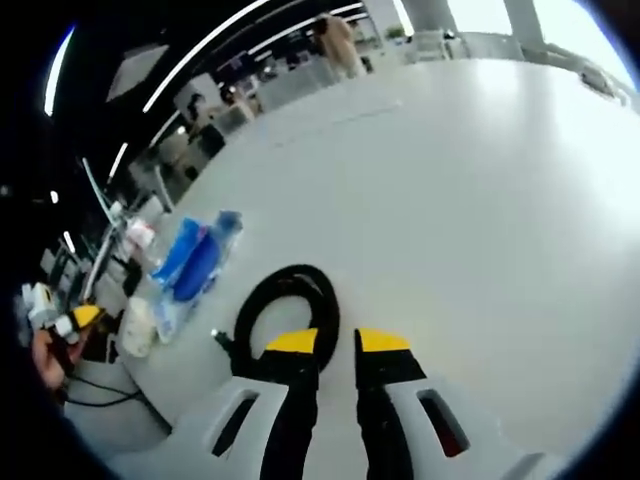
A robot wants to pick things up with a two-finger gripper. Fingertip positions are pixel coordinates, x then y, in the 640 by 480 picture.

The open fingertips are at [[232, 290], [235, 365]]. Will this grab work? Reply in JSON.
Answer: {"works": false, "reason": "finger_hits_object"}

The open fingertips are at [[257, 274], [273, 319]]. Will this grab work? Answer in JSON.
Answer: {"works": true}

